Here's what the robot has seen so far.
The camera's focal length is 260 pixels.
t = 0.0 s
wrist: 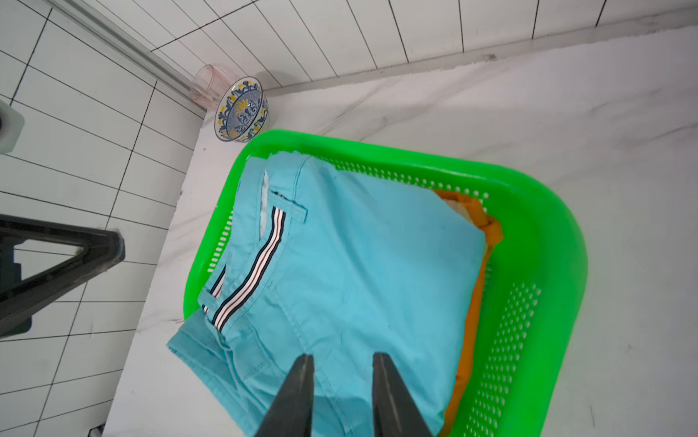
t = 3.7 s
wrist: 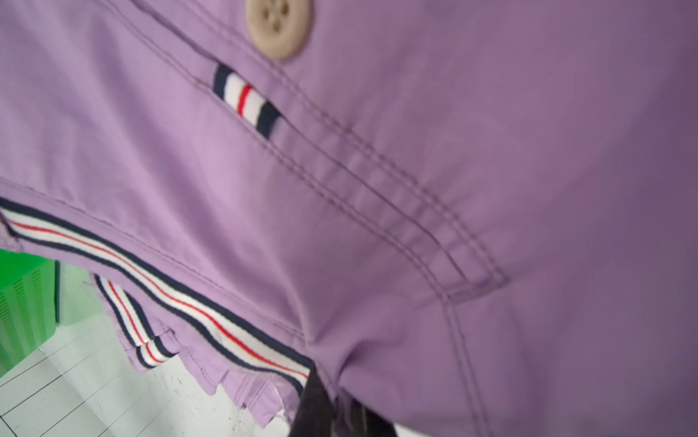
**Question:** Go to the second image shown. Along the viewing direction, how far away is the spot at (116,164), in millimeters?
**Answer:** 92 mm

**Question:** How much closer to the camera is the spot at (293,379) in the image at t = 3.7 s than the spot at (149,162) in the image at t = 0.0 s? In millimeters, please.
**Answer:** 440 mm

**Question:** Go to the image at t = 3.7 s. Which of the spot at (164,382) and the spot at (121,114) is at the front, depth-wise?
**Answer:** the spot at (121,114)

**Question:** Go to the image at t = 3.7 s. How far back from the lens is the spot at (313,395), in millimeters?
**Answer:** 72 mm

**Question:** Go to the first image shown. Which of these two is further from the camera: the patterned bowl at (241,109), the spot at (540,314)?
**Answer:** the patterned bowl at (241,109)

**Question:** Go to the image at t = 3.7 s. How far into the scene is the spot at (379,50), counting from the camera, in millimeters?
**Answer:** 54 mm

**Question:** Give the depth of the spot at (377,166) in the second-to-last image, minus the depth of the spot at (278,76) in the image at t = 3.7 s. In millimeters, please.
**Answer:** 199 mm

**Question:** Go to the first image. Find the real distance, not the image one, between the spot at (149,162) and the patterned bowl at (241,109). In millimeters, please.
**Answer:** 255 mm

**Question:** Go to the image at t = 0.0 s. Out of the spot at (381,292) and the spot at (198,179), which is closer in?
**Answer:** the spot at (381,292)

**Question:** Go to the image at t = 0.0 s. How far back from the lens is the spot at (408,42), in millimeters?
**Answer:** 359 mm

